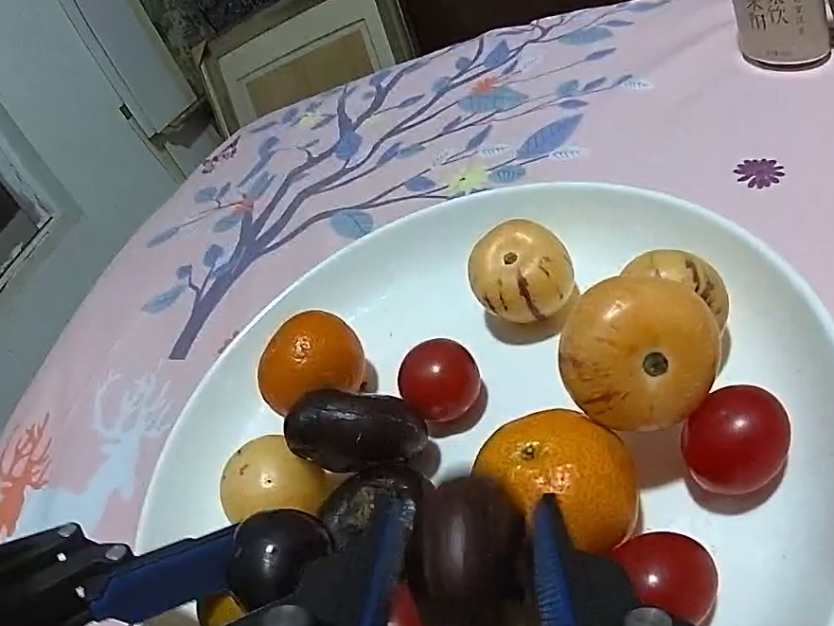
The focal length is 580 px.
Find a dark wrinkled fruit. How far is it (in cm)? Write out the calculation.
Position in the image: (335, 430)
Edges: (284, 424), (427, 441)
Span in the image = sqrt((427 - 284)**2 + (441 - 424)**2) = 144 px
Real span ~ 4.8 cm
Depth = focal length * real span / span in the image = 580 * 4.8 / 144 = 19.3 cm
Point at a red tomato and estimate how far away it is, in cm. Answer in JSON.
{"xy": [736, 438], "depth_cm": 14.2}
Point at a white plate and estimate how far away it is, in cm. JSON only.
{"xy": [788, 554], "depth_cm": 12.9}
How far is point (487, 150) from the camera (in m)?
0.36
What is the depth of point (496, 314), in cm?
22.1
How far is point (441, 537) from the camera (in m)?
0.11
